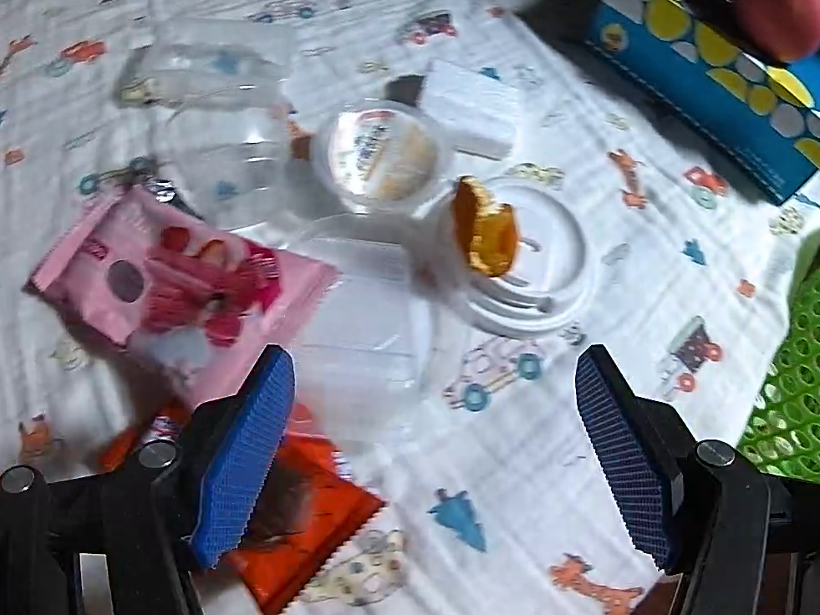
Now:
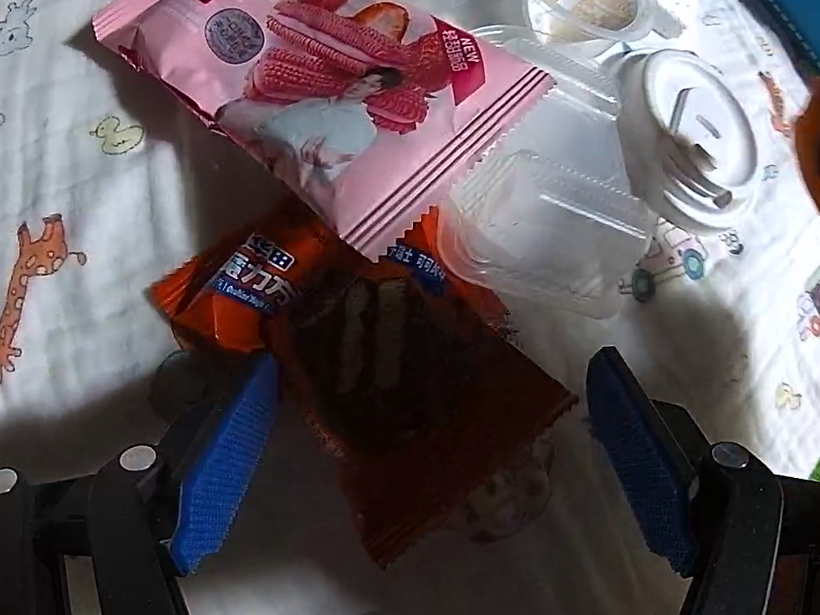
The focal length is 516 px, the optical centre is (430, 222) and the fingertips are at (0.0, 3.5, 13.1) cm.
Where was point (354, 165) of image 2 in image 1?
[201, 374]
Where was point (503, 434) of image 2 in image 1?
[327, 531]
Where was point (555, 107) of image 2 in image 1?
[344, 292]
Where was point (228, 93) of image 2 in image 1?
[129, 325]
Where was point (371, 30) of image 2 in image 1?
[208, 263]
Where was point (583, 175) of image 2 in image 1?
[363, 346]
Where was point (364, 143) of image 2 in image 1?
[206, 358]
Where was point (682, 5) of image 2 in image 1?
[514, 121]
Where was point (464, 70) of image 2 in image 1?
[267, 286]
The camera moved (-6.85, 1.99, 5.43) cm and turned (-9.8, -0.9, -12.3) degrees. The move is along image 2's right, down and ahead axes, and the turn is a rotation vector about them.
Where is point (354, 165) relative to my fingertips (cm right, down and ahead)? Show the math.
In image 1: (201, 374)
Lens distortion: too large to triangulate
Estimated depth ≈ 11.8 cm
Right of the camera = (x - centre x) × depth / focal length = (354 - 430) × 11.8 / 516 = -1.7 cm
Down from the camera = (y - centre y) × depth / focal length = (165 - 222) × 11.8 / 516 = -1.3 cm
From the fingertips = (right, down, depth) - fingertips = (-1.7, -1.3, 11.8) - (0.0, 3.5, 13.1) = (-1.7, -4.8, -1.3) cm
Between the fingers? no
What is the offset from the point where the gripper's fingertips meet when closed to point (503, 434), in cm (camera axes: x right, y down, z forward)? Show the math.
In image 1: (327, 531)
Lens distortion: too large to triangulate
Estimated depth ≈ 11.3 cm
Right of the camera ≈ 1.7 cm
Down from the camera ≈ 5.0 cm
From the fingertips = (right, down, depth) - fingertips = (1.7, 5.0, 11.3) - (0.0, 3.5, 13.1) = (1.7, 1.5, -1.8) cm
Between the fingers? yes
